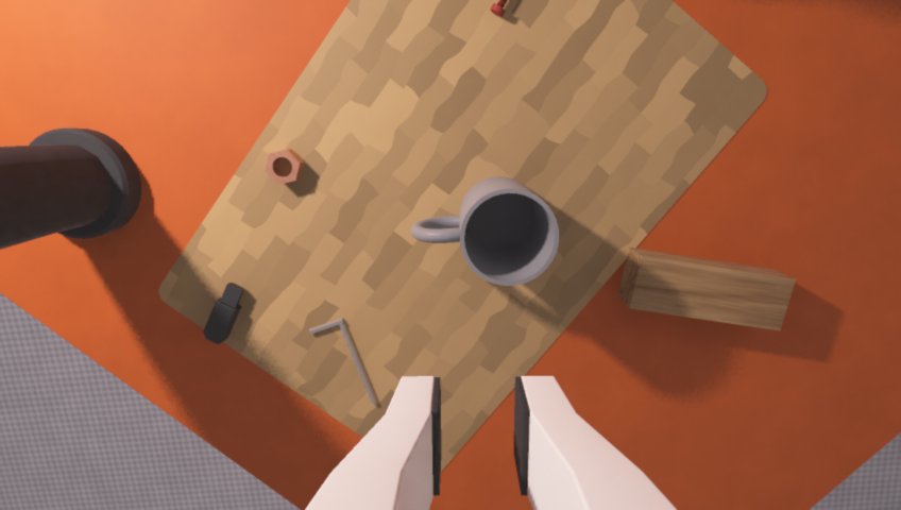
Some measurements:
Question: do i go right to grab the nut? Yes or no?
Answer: no

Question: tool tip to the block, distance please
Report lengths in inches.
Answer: 13.6 inches

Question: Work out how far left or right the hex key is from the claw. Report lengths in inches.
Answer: left: 3.9 inches

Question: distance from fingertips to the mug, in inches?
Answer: 12.3 inches

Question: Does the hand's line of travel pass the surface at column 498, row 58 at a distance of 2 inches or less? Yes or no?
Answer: no

